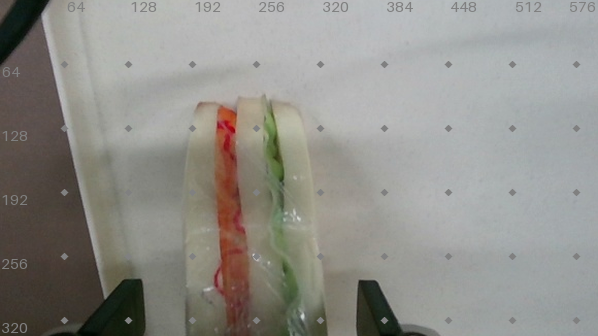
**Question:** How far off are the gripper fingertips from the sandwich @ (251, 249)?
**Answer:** 0.030 metres.

